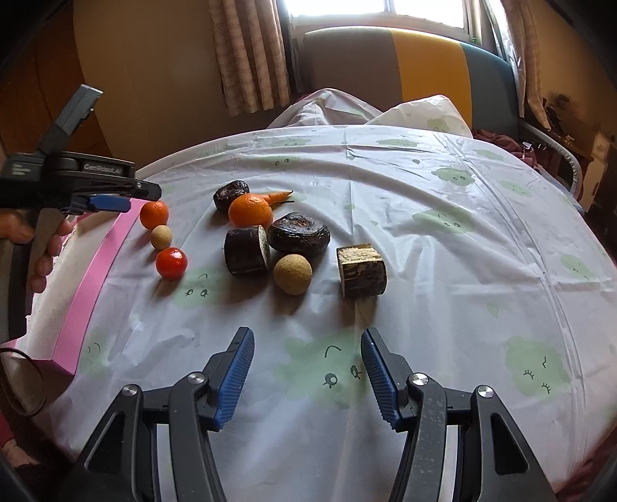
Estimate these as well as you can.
to bring the larger tan ball to the carrot, closer to camera or farther from camera? Answer in JSON. Answer: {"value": "farther"}
The carrot stays put; if you carried the red tomato at column 172, row 263 there, would you move it right or left across the image? Answer in JSON. Answer: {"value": "right"}
On the image's horizontal axis, does the larger tan ball fall left or right of the red tomato at column 172, row 263? Answer in JSON. Answer: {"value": "right"}
Is the larger tan ball skinnier than 0.05m? Answer in JSON. Answer: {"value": true}
Looking at the picture, is the carrot down or up from the larger tan ball? Just say which. Answer in JSON. Answer: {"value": "up"}
